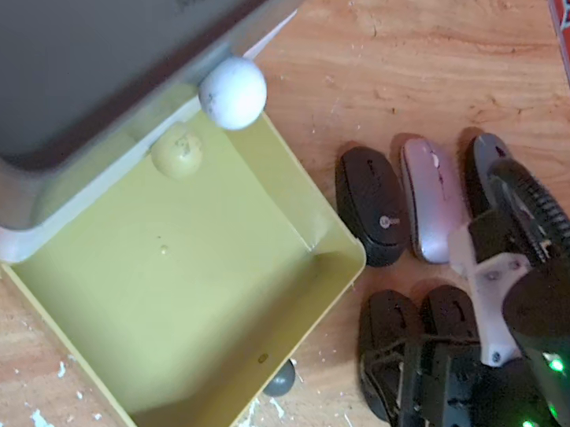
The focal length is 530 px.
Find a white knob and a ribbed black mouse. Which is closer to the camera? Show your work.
White knob: at (231, 93), depth ≈ 21.0 cm
Ribbed black mouse: at (372, 206), depth ≈ 45.0 cm
Compare the depths: 21.0 < 45.0
Closer: white knob
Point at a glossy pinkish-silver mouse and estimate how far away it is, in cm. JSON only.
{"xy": [434, 197], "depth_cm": 48.4}
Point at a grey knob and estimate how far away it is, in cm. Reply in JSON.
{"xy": [282, 377], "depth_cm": 36.6}
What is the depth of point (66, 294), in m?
0.349
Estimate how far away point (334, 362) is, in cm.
42.7
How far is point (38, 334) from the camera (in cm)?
33.9
